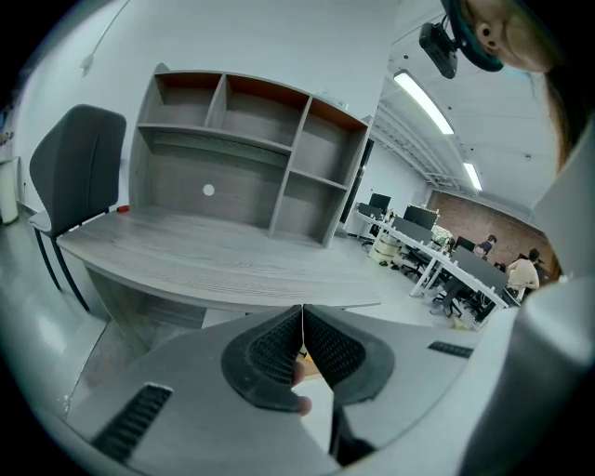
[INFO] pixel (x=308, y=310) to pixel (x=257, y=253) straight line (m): 0.35
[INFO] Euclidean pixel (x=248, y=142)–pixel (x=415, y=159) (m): 4.61
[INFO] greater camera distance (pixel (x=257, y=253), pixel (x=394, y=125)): pixel (x=394, y=125)
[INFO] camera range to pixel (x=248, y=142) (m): 0.44
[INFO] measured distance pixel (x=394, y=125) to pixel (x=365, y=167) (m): 1.29
